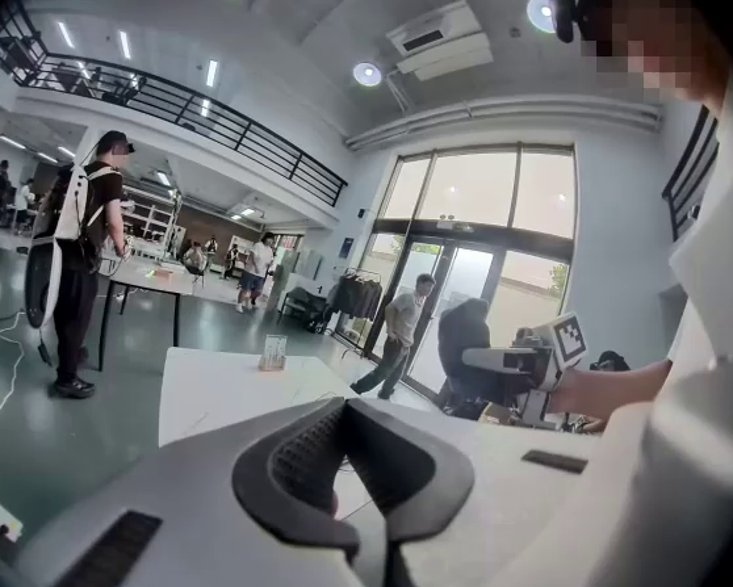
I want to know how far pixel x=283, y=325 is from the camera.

3.592 metres.

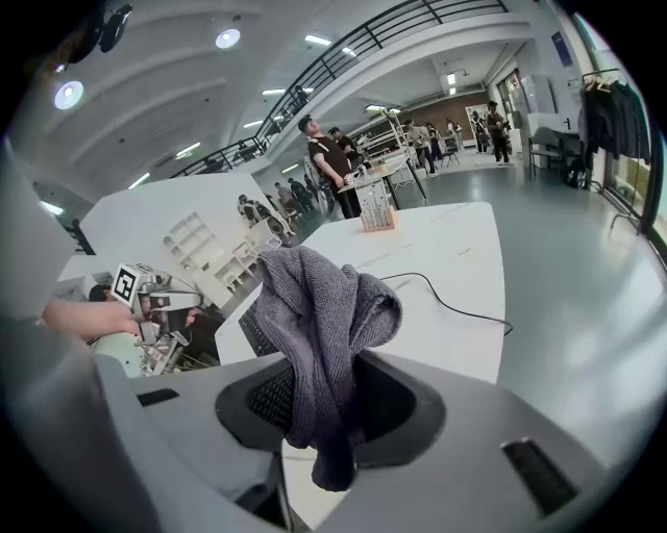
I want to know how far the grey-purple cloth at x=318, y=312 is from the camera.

0.087 metres.

